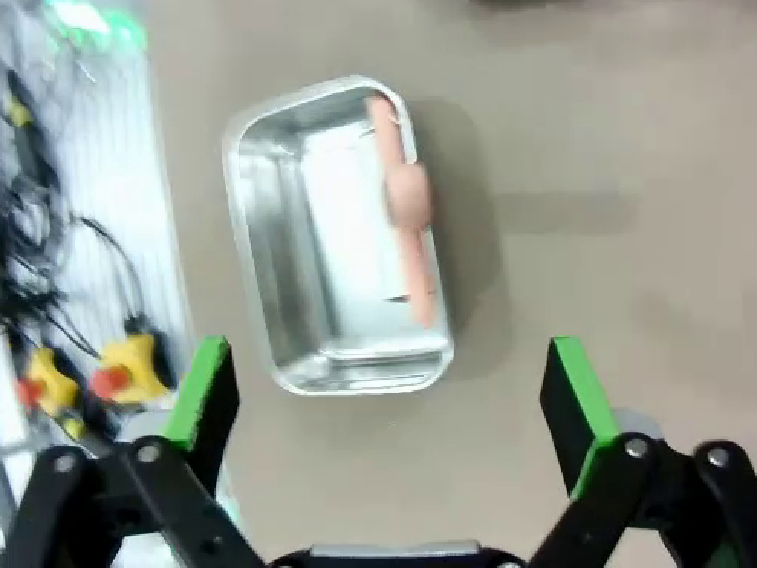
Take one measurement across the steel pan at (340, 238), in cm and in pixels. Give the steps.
Real span ≈ 18.9 cm
Edge pixels: (306, 89), (363, 392)
Span in pixels = √((363 − 306)² + (392 − 89)²) = 308 px
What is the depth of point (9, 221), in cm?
75.3
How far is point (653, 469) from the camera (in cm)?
9.1
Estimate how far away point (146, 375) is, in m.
0.60
